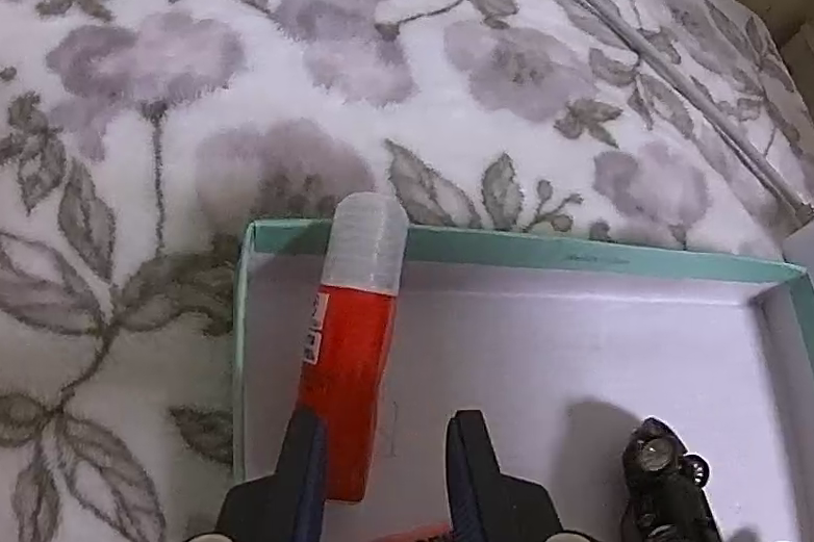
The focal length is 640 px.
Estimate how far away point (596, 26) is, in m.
0.299
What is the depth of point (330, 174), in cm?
20.7
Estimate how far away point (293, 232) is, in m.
0.162
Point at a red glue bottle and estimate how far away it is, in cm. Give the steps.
Position in the image: (345, 353)
Endpoints: (306, 338), (388, 351)
Size in pixels = √((388 - 306)² + (351 - 338)²) = 83 px
Real size ≈ 1.9 cm
Depth = focal length × real size / size in pixels = 640 × 1.9 / 83 = 14.7 cm
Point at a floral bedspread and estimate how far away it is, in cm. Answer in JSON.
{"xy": [9, 89], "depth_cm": 18.3}
